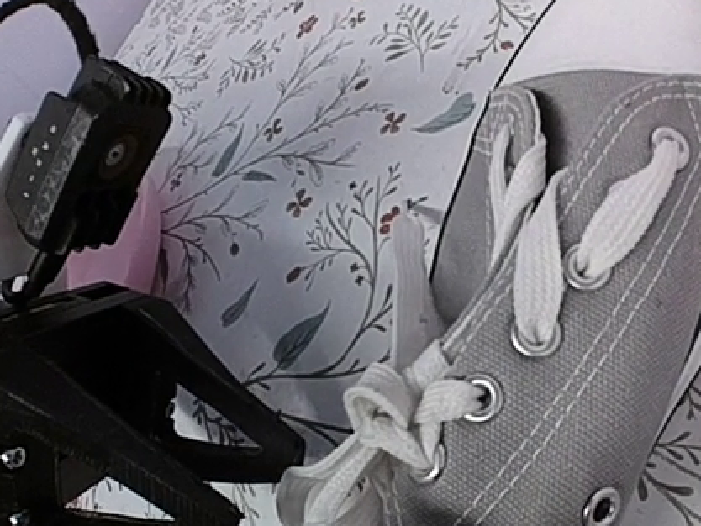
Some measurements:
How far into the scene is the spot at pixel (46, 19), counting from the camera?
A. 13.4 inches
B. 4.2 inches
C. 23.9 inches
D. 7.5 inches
C
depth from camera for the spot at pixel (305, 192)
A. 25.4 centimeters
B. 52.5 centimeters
A
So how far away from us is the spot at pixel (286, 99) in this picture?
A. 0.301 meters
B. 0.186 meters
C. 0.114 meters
A
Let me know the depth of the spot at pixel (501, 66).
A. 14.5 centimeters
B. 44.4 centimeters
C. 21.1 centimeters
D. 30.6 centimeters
C
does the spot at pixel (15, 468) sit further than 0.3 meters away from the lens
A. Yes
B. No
B
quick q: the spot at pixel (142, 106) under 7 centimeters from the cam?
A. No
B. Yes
A
